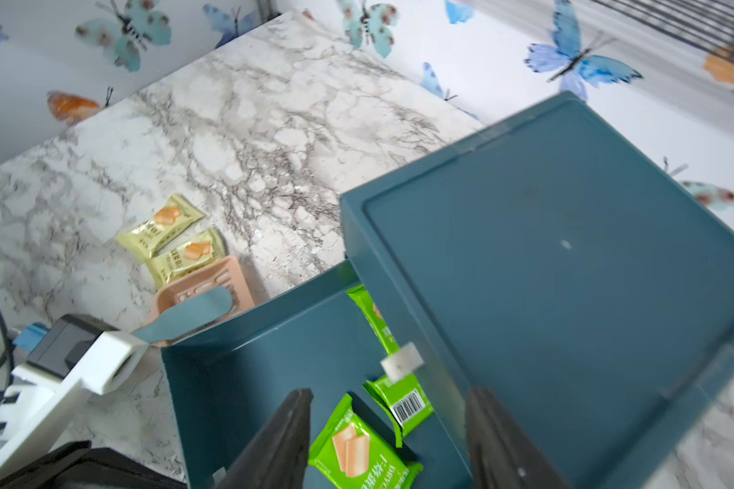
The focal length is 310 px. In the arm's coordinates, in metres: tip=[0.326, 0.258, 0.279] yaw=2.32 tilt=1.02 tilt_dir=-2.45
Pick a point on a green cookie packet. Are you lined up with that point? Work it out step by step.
Green cookie packet: at (350, 454)
Spot straight below the gripper: (362, 427)
Gap right in the picture ≈ -0.009 m
Gap up in the picture ≈ -0.017 m
Picture right, in the arm's axes = (cos(yaw), sin(yaw)) = (cos(2.32), sin(2.32)) = (-0.681, 0.732)
Picture up, in the arm's axes = (-sin(yaw), cos(yaw)) = (-0.732, -0.681)
Move = gap right × picture right + gap up × picture up = -0.009 × (-0.681, 0.732) + (-0.017) × (-0.732, -0.681) = (0.019, 0.005) m
Goal = tip + move = (0.326, 0.258) + (0.019, 0.005) = (0.345, 0.263) m
Length of the move = √(0.019² + 0.005²) = 0.01965 m
Lined up (within 0.02 m)? 0.01965 < 0.02, so yes
